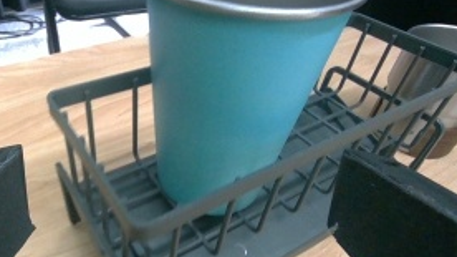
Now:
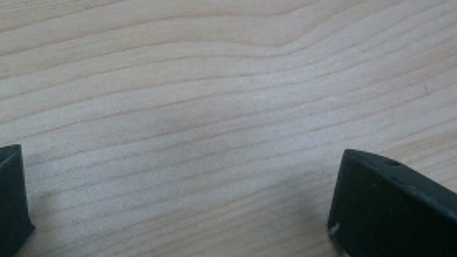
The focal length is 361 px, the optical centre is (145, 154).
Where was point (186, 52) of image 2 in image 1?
out of view
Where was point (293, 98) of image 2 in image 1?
out of view
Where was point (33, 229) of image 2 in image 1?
moved
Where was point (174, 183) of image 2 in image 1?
out of view
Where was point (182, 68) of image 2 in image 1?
out of view
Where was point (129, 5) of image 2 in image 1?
out of view
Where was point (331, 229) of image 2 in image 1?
on the gripper
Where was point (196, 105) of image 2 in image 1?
out of view
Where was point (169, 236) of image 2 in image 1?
out of view
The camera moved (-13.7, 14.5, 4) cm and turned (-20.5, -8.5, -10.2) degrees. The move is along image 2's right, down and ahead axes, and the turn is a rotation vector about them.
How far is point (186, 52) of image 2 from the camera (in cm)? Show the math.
In image 1: out of view, so can't triangulate
Depth ≈ 12.7 cm
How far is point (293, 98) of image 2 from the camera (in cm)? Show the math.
In image 1: out of view, so can't triangulate
Depth ≈ 11.9 cm
